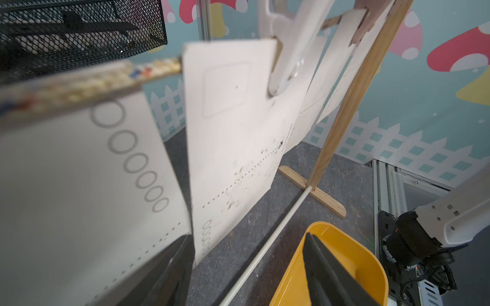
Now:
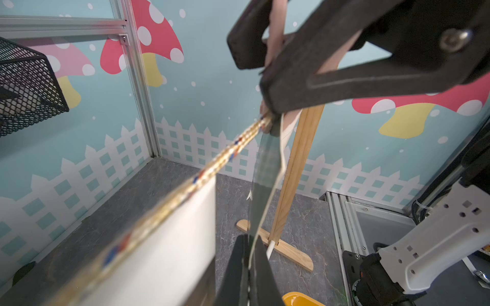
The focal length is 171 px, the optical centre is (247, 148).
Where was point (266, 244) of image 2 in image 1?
[303, 188]
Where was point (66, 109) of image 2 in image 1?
[166, 42]
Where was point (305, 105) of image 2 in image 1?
moved
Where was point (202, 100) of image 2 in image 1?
hidden
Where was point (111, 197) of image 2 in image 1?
[180, 131]
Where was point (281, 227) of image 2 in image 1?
[321, 172]
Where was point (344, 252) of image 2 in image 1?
[380, 211]
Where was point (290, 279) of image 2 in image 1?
[322, 218]
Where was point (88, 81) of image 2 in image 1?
[170, 28]
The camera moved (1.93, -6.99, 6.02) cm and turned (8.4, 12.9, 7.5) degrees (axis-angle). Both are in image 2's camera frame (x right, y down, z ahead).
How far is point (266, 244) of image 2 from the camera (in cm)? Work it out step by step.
Match in image 1: (303, 188)
Lens distortion: small, but non-square pixels can throw off triangulation
Depth by eye ≈ 46.9 cm
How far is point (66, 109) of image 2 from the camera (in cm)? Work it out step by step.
Match in image 1: (166, 42)
Lens distortion: small, but non-square pixels can throw off triangulation
Depth by eye ≈ 27.7 cm
